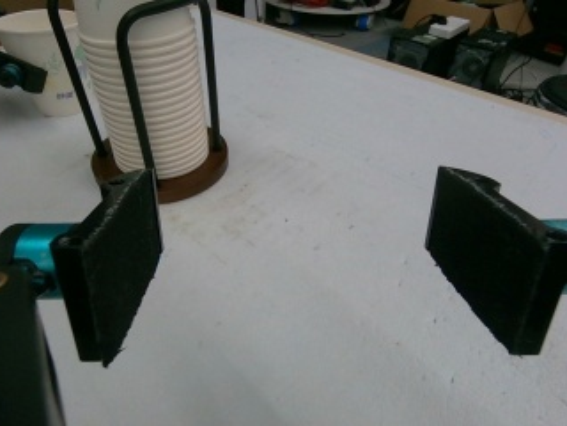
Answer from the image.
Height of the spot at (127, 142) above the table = 4.0 cm.
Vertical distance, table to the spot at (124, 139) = 4.2 cm.
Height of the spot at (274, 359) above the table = 0.0 cm.
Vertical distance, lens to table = 18.0 cm.
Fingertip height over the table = 10.1 cm.
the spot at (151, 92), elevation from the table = 7.8 cm.
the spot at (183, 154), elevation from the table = 2.8 cm.
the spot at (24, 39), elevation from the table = 7.5 cm.
